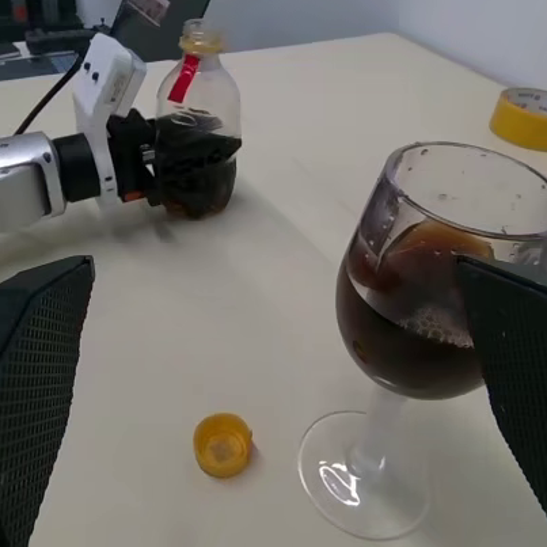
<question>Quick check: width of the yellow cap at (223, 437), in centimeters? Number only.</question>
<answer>3.0</answer>
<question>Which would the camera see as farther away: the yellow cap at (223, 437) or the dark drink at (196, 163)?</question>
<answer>dark drink</answer>
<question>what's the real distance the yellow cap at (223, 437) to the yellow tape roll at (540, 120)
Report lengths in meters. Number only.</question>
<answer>0.518</answer>
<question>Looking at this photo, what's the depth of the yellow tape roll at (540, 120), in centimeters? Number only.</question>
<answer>58.9</answer>
